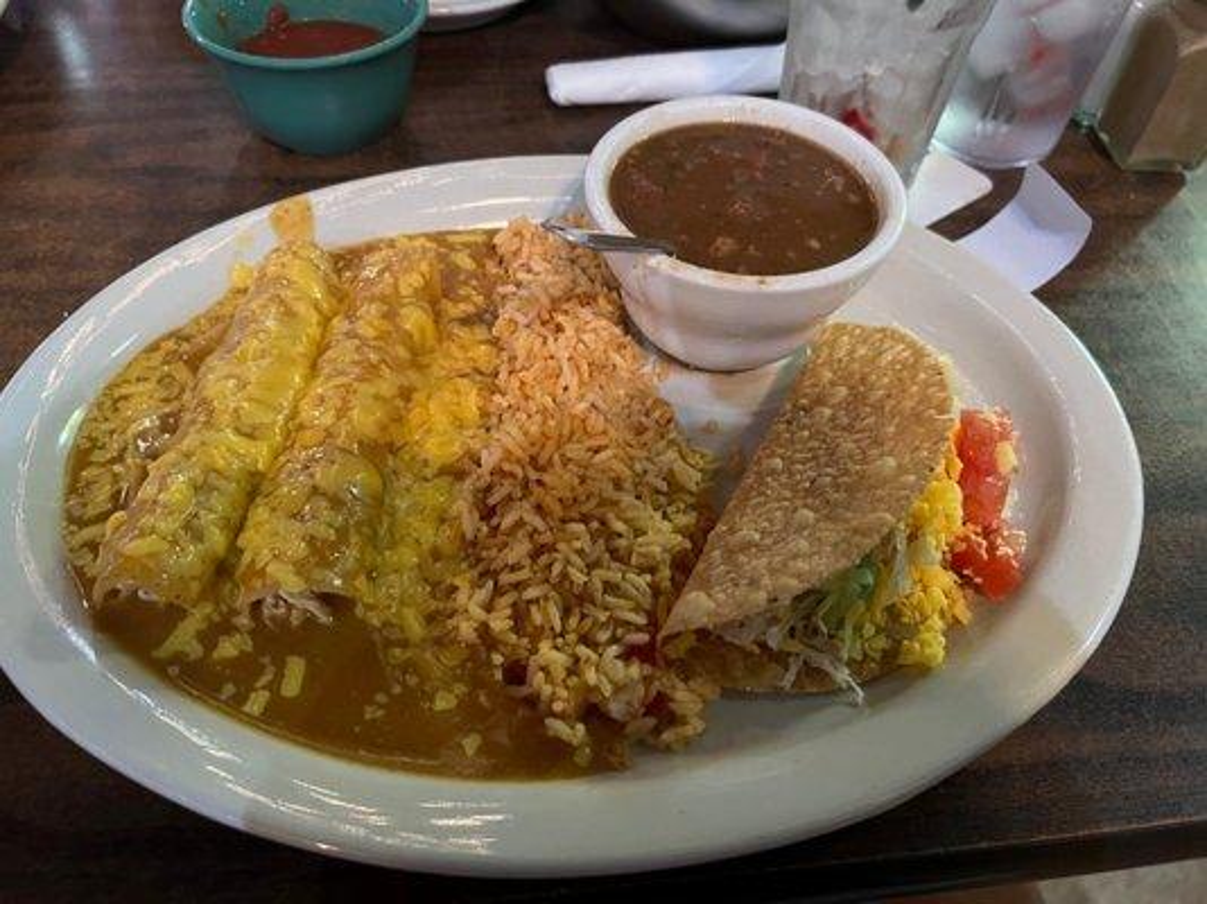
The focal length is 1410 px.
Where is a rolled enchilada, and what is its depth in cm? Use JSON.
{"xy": [344, 444], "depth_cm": 42.2}
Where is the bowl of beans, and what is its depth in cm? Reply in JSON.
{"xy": [742, 222], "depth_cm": 44.3}
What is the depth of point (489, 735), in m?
0.379
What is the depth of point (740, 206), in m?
0.448
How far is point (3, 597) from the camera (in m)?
0.388
